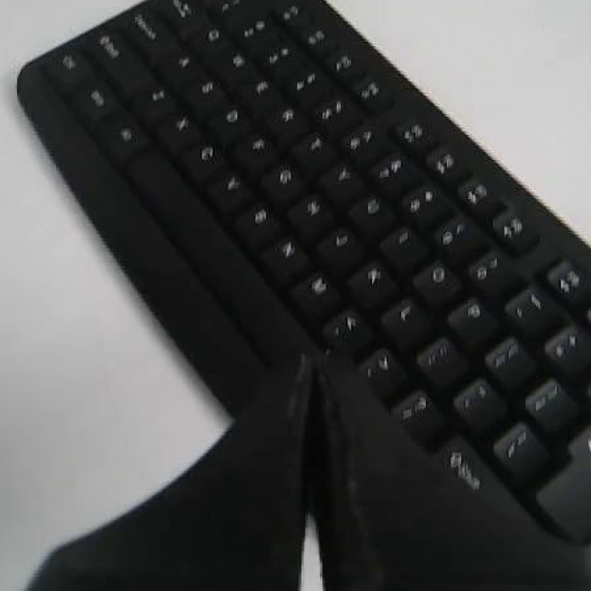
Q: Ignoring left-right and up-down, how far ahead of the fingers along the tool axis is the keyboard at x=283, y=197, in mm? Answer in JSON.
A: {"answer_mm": 147}
